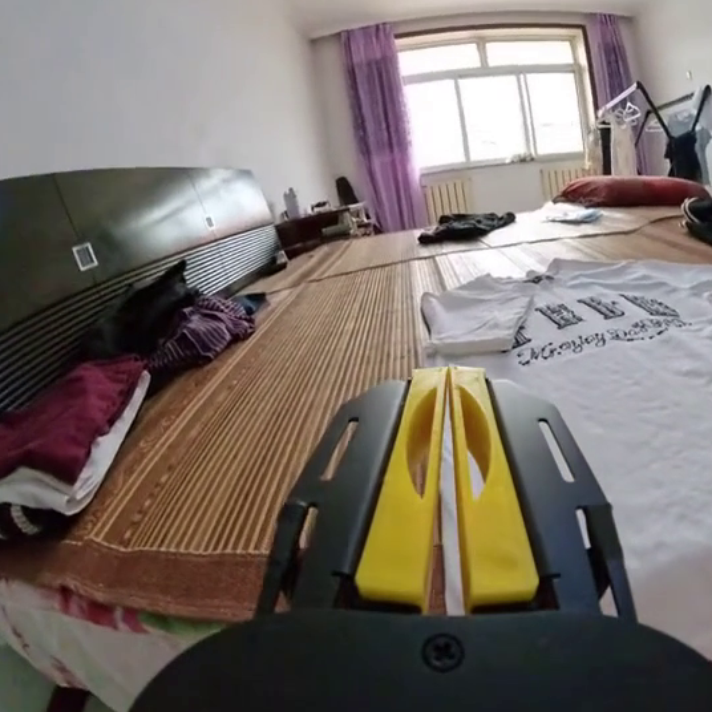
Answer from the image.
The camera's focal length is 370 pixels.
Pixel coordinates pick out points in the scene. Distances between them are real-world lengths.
<question>Tell me the distance between pixel (444, 45) and pixel (449, 125).</question>
<answer>around 1.67m</answer>
<question>Give an estimate of the distance between pixel (130, 415) and pixel (122, 287).</question>
<answer>around 1.20m</answer>
<question>Depth check: is pixel (342, 284) in front of pixel (444, 45) from the camera's point of view? Write 1 for yes and 0 for no.</question>
<answer>1</answer>
<question>Find the distance between pixel (307, 52) and pixel (342, 284).</question>
<answer>around 6.67m</answer>
<question>Depth to pixel (130, 415), please.</question>
<answer>around 0.93m</answer>
